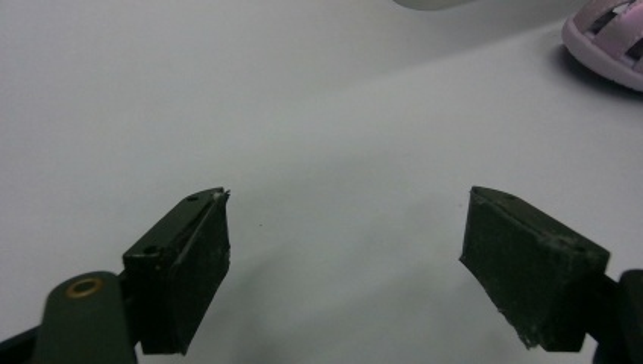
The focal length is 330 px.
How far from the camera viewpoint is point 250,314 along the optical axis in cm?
10.5

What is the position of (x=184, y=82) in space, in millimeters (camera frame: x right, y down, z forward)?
(-71, -52, 172)

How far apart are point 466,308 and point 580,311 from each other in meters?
0.047

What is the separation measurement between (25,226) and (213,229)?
92 mm

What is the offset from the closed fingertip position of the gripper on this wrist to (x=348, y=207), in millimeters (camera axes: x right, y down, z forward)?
(0, 3, 17)

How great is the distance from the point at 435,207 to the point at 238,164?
8.3 centimetres

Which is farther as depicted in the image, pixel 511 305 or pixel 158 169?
pixel 158 169

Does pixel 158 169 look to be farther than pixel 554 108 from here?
No

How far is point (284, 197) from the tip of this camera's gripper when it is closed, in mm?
31

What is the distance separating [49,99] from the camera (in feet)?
0.532

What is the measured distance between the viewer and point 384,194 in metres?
0.133

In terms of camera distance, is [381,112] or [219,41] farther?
[219,41]

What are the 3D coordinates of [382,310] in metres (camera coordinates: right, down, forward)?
(0.020, 0.042, 0.107)

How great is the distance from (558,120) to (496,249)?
0.121m

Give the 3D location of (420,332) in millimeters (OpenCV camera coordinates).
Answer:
(32, 48, 103)

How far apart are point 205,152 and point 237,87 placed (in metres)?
0.046

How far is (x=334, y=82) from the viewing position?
175mm

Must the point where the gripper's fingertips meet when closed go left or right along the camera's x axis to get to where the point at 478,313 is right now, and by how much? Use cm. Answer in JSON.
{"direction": "right", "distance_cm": 4.1}

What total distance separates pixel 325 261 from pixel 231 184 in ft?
0.165

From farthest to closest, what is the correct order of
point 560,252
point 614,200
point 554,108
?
point 554,108 → point 614,200 → point 560,252

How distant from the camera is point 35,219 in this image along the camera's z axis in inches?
4.84

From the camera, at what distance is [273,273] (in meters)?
0.113

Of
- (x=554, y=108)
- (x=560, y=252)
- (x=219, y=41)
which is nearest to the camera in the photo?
(x=560, y=252)

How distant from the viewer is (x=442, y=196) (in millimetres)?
133

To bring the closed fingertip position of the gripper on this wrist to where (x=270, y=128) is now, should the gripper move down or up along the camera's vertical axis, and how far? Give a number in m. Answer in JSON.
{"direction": "up", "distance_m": 0.032}

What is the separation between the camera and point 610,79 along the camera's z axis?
0.183m

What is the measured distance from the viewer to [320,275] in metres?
0.113
